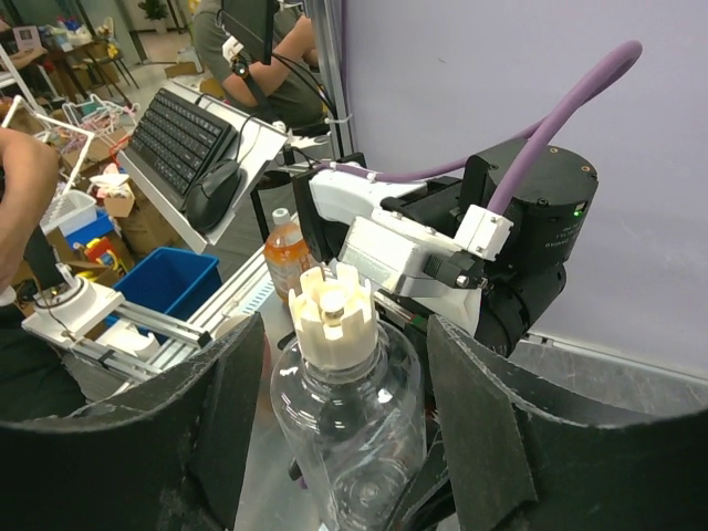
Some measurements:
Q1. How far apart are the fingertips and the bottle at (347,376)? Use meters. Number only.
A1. 0.025

